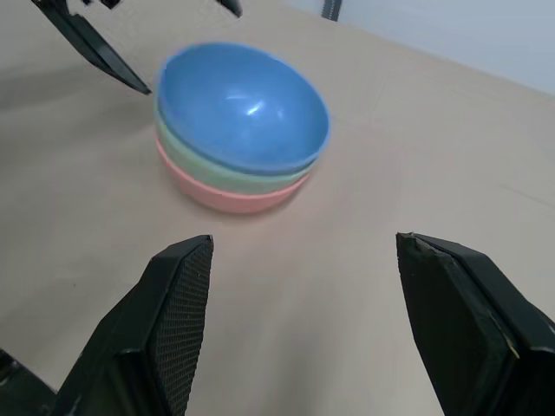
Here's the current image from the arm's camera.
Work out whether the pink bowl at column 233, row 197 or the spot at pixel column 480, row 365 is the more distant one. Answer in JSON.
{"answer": "pink bowl at column 233, row 197"}
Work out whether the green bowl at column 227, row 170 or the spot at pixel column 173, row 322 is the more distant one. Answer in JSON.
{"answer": "green bowl at column 227, row 170"}
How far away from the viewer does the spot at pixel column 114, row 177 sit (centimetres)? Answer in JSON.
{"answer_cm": 30}
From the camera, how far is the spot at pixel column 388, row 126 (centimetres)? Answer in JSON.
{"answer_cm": 44}
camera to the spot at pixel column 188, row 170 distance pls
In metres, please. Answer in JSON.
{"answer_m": 0.26}
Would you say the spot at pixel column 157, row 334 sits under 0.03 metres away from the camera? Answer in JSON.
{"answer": false}
